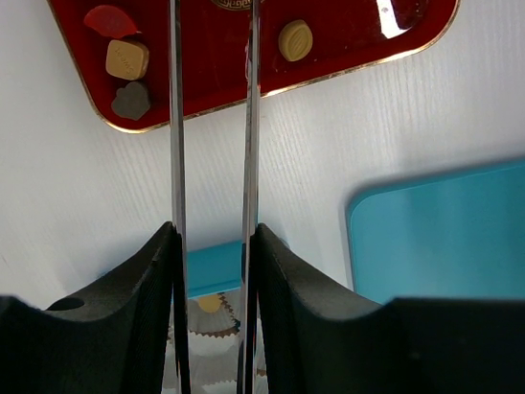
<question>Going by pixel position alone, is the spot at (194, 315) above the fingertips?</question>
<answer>No.</answer>
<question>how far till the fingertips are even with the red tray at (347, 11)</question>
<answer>0.158 meters.</answer>
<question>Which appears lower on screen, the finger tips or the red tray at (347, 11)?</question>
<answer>The finger tips.</answer>
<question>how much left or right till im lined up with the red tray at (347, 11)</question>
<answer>0.085 meters right.</answer>
